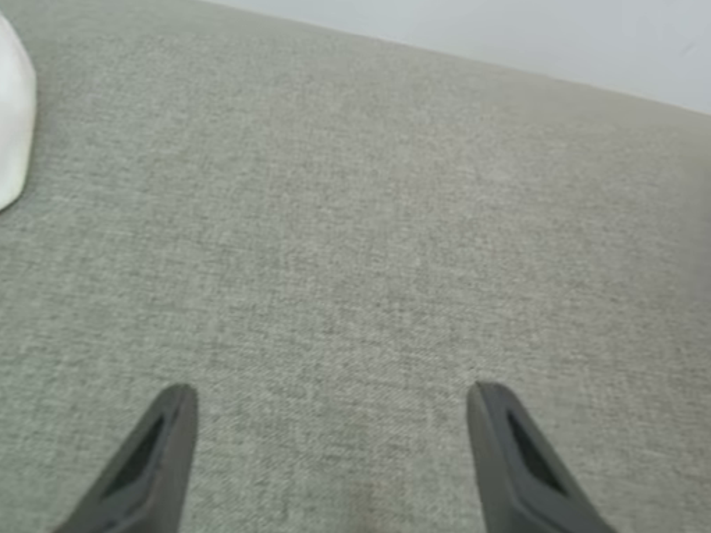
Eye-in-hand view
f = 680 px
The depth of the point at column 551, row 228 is 23 centimeters.
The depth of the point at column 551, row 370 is 18 centimeters.
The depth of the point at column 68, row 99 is 23 centimeters.
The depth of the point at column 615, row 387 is 18 centimeters.
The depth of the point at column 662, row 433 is 17 centimeters.
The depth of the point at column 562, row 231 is 23 centimeters.
